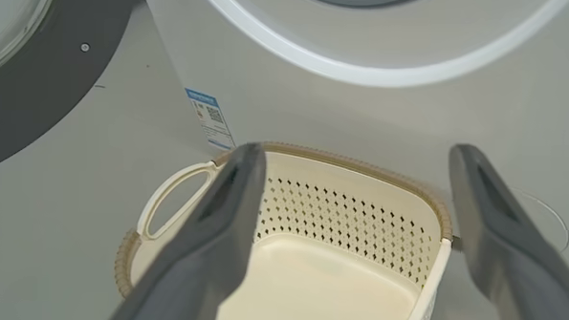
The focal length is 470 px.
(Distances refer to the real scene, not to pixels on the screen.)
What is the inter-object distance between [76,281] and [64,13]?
0.371 metres

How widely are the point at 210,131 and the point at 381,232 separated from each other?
0.309 m

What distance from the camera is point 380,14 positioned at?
0.425 meters

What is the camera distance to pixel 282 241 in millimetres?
617

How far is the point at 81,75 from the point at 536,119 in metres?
0.420

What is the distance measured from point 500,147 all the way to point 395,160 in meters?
0.124

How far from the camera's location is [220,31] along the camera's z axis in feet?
1.800

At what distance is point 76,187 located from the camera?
2.675 feet

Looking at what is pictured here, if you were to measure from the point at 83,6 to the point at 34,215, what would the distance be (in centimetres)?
45.0

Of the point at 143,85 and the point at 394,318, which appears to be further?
the point at 143,85

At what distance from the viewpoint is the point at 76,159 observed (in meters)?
0.877

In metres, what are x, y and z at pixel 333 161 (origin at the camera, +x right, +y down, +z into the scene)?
(0.054, 0.001, 0.521)

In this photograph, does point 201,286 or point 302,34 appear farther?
point 302,34

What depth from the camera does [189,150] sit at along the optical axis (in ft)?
2.714

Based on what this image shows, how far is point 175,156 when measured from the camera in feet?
2.710

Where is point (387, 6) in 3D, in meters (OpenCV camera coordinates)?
(0.093, -0.140, 0.416)

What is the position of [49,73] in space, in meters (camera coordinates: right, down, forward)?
(-0.212, -0.080, 0.450)

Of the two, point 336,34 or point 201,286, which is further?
point 336,34

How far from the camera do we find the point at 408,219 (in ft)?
1.605

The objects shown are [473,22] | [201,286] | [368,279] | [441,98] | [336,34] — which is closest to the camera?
[201,286]

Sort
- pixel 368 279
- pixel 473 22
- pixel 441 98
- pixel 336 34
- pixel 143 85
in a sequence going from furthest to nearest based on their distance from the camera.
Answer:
pixel 143 85
pixel 368 279
pixel 336 34
pixel 441 98
pixel 473 22

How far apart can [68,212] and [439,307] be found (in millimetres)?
571

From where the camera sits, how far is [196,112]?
2.295 feet
